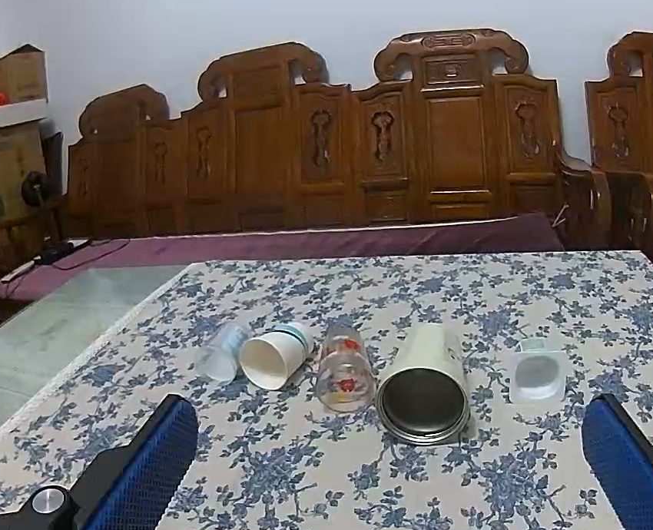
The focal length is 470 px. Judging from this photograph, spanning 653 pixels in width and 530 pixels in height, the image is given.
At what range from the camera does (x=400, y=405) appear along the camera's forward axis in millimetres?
458

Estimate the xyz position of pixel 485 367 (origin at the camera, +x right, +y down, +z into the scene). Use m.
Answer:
(0.193, 0.127, 0.551)

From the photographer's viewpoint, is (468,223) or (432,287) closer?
(432,287)

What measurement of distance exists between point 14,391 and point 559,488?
77.7 centimetres

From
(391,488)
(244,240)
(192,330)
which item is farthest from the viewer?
(244,240)

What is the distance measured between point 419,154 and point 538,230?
477mm

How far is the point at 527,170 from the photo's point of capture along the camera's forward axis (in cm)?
142.0

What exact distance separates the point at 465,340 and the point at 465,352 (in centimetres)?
3.0

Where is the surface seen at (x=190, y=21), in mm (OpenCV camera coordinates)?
(-584, -984, 1698)

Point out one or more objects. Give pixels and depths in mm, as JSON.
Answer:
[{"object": "tumbler", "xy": [426, 383], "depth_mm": 462}]

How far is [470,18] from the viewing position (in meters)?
1.401

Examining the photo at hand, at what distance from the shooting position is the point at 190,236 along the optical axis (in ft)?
5.788

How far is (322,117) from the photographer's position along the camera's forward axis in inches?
63.61

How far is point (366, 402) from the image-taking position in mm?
522

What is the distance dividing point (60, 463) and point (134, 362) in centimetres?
23.9

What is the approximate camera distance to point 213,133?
175.8 cm

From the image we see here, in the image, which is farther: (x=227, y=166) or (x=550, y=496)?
(x=227, y=166)

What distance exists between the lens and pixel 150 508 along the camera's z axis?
0.089 m
